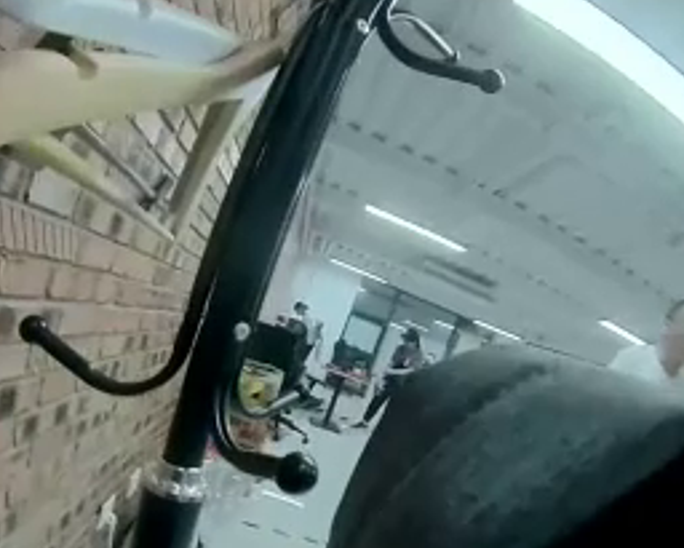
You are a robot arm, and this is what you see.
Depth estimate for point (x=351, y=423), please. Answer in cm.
404.9 cm.
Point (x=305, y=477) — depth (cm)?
17.0 cm.
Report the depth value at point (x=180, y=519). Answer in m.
0.246 m.
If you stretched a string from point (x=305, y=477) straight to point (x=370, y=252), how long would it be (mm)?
4443 mm.
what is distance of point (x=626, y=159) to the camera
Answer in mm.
2471 mm.
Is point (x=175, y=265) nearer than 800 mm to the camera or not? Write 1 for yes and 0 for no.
0
